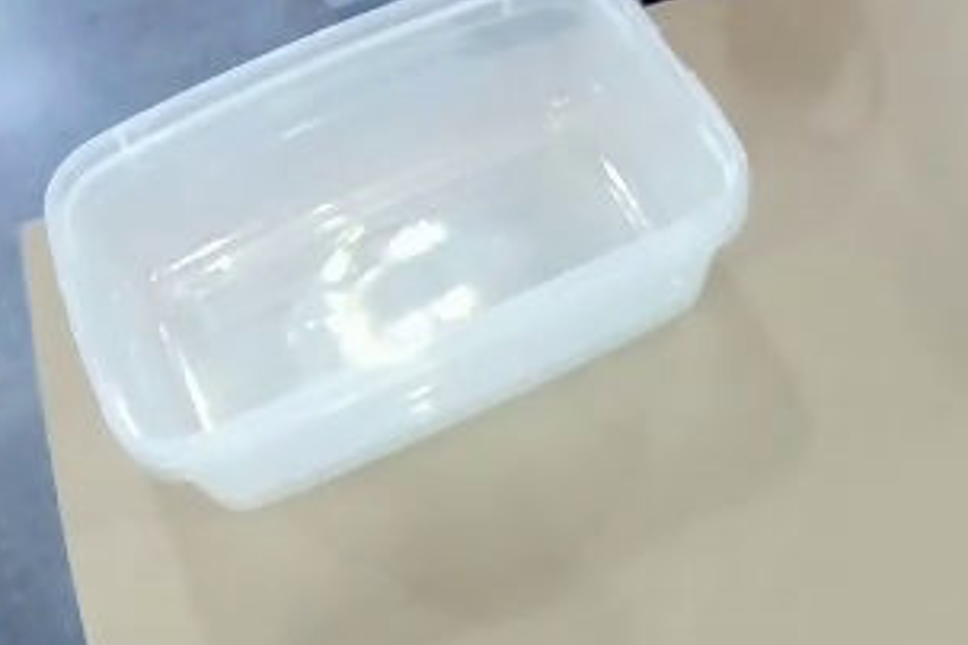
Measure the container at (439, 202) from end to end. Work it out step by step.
Real size ≈ 33.2 cm
Edges: (87, 363), (698, 85)
Apparent size = √((698 - 87)² + (363 - 85)²) = 671 px
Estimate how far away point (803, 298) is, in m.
0.643
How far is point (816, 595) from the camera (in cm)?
57.5
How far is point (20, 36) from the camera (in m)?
2.039
